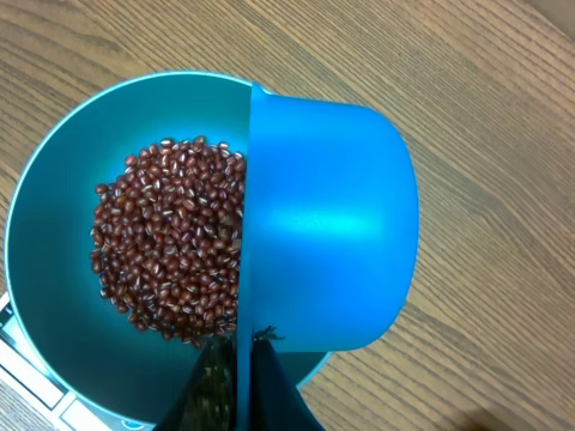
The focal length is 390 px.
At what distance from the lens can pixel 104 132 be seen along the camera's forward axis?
19.4 cm

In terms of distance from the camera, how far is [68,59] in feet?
0.883

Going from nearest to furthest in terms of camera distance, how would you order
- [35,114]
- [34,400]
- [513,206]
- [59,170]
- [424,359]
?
[59,170] < [34,400] < [35,114] < [424,359] < [513,206]

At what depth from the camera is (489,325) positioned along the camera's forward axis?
31.1 centimetres

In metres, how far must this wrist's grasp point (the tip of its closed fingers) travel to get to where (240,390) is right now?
0.027

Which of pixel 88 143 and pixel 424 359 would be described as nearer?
pixel 88 143

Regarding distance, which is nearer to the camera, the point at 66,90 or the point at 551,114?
the point at 66,90

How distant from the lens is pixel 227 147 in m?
0.235

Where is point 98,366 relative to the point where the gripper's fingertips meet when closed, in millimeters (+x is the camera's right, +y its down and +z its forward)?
(-83, 40, 88)

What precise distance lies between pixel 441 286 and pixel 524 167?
0.389 ft

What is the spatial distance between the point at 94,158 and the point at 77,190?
2.0cm

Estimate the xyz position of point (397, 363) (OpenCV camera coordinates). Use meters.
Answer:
(0.080, 0.109, 0.295)

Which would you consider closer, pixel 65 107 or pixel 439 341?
pixel 65 107

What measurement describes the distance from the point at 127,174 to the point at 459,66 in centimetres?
27.0

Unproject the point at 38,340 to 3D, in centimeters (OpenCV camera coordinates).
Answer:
(-11.2, 5.6, 16.4)

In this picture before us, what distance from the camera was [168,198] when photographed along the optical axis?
8.55 inches

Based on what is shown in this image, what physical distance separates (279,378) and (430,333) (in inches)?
10.34

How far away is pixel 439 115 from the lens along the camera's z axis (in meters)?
0.317

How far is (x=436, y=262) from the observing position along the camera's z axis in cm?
30.7

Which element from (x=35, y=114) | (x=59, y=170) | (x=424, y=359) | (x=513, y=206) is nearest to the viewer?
(x=59, y=170)

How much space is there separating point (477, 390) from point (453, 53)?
0.262 metres

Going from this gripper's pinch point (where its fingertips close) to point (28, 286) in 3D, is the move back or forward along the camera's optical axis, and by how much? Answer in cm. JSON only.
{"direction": "forward", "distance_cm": 7.5}

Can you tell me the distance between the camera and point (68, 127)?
0.567 ft

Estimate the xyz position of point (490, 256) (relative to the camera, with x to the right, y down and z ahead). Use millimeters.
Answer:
(155, 32, 315)

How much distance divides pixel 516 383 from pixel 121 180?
1.053 ft

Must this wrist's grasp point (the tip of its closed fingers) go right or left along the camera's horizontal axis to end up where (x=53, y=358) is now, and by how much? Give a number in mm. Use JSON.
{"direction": "left", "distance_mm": 96}

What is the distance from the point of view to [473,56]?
0.327 m
